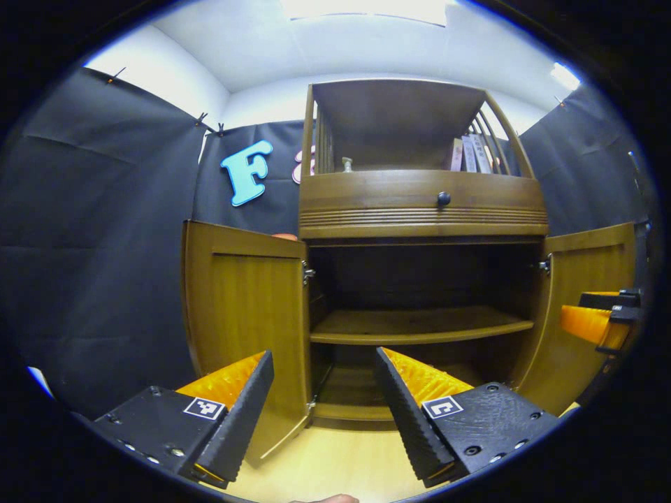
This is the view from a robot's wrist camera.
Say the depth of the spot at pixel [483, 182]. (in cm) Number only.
36.0
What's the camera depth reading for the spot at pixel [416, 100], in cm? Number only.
56.2
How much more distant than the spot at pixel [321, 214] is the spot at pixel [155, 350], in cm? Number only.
12.4
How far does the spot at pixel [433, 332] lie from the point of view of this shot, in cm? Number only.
39.9
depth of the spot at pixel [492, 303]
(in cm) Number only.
54.0
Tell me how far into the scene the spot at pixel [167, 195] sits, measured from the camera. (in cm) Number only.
65.6
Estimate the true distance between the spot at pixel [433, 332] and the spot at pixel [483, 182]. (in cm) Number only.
36.2
